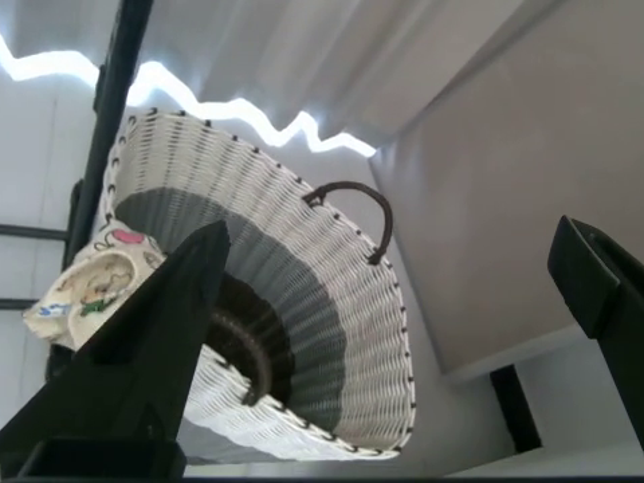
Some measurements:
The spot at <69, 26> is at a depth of one hundred centimetres.
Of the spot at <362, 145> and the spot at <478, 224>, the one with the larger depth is the spot at <362, 145>.
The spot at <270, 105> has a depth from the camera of one hundred thirty centimetres.
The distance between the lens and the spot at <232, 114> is one hundred twenty-nine centimetres.
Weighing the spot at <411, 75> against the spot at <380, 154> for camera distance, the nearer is the spot at <411, 75>.
